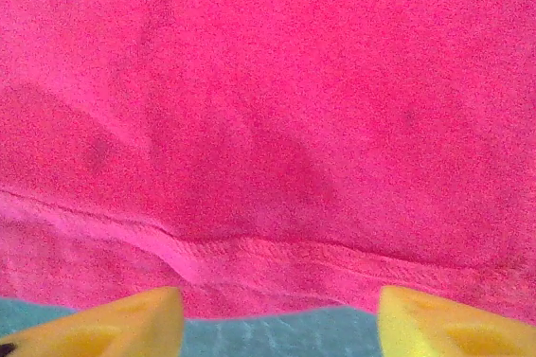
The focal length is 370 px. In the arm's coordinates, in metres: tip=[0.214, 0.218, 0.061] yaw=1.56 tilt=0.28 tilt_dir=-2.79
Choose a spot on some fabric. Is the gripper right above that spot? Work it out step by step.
Fabric: at (265, 127)
Going straight down, the gripper lands at: (292, 237)
Offset right in the image ≈ -0.009 m
Offset up in the image ≈ 0.040 m
Image right, in the arm's axes = (cos(yaw), sin(yaw)) = (cos(1.56), sin(1.56)) = (0.011, 1.000)
Image up, in the arm's axes = (-sin(yaw), cos(yaw)) = (-1.000, 0.011)
Move = offset right × image right + offset up × image up = -0.009 × (0.011, 1.000) + 0.040 × (-1.000, 0.011) = (-0.040, -0.009) m
Target = tip + move = (0.214, 0.218) + (-0.040, -0.009) = (0.174, 0.209) m
Distance to move = √((-0.040)² + (-0.009)²) = 0.041 m
Lined up (within 0.02 m)? 0.041 ≥ 0.02, so no
